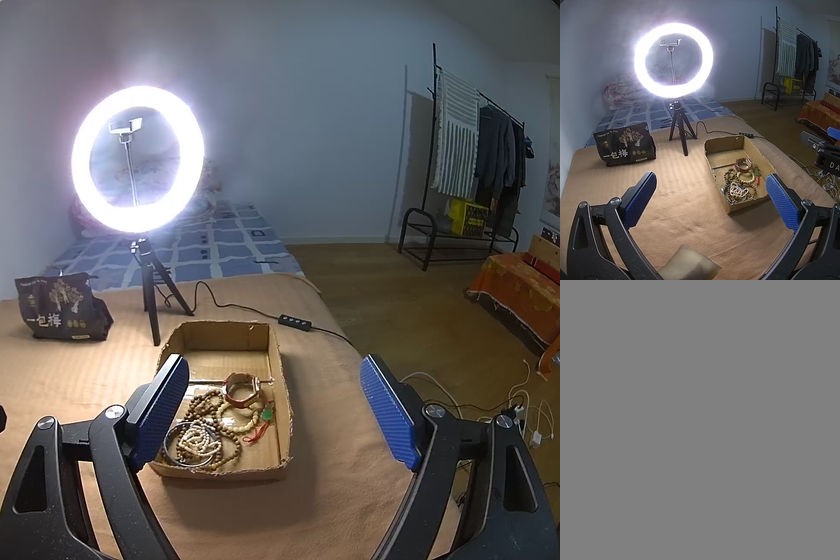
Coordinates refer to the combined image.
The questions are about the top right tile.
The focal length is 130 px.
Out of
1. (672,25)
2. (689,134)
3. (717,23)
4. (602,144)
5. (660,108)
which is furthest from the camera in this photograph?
(717,23)

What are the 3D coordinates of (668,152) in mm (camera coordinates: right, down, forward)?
(-127, 51, 533)

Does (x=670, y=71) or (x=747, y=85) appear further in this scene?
(x=747, y=85)

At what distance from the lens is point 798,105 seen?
2004 millimetres

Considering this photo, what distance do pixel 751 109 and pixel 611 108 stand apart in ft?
5.71

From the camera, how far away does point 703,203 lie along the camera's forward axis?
13.30 inches

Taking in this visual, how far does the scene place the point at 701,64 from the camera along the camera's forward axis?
38.8cm

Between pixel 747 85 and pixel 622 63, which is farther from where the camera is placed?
pixel 747 85

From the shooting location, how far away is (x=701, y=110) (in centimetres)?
91.8

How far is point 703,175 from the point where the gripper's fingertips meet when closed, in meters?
0.31

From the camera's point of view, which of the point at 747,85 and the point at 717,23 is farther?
the point at 747,85

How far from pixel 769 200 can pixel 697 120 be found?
0.58m

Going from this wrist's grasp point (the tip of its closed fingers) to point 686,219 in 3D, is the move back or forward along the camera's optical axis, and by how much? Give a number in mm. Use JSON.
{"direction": "forward", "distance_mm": 169}

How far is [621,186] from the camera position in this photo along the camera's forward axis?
1.248 feet

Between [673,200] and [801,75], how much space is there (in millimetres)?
2664

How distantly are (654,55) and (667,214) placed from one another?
156.3cm

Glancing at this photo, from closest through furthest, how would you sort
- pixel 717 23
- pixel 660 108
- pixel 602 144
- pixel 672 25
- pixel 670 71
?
pixel 672 25 < pixel 602 144 < pixel 660 108 < pixel 670 71 < pixel 717 23

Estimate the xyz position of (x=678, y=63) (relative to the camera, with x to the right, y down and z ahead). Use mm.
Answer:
(-290, -964, 1470)

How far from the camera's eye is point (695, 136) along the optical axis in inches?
23.70

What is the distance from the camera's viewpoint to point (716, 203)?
0.34 m

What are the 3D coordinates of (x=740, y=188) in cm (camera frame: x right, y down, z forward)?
(11.8, 14.4, 36.4)

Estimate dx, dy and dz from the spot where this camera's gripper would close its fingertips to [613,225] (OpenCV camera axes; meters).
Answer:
(-0.058, 0.015, -0.082)

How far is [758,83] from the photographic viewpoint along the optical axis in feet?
6.54

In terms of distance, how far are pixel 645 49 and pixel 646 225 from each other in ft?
1.69

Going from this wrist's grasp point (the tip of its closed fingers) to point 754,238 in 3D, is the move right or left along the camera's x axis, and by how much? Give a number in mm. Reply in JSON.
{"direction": "right", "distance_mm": 117}

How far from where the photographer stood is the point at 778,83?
195.1cm

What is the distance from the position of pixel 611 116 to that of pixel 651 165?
786mm
